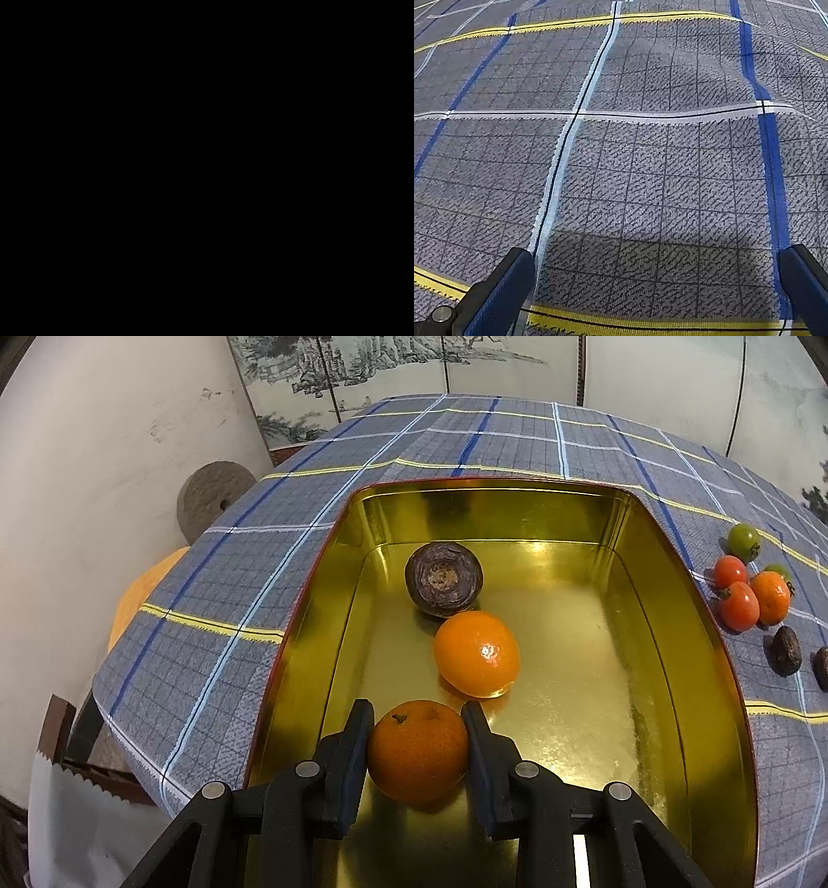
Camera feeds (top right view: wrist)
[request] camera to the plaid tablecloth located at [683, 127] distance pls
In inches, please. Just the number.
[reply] 5.9
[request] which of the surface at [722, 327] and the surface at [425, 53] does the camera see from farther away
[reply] surface at [425, 53]
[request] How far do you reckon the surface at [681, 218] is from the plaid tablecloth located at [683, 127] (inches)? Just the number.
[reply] 2.0
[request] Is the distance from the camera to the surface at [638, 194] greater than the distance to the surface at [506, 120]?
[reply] No
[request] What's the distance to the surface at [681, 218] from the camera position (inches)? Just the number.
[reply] 4.8
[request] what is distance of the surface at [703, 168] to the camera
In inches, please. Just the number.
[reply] 5.3
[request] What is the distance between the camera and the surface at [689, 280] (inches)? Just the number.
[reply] 4.1
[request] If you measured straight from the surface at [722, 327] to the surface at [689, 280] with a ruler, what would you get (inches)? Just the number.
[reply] 0.9
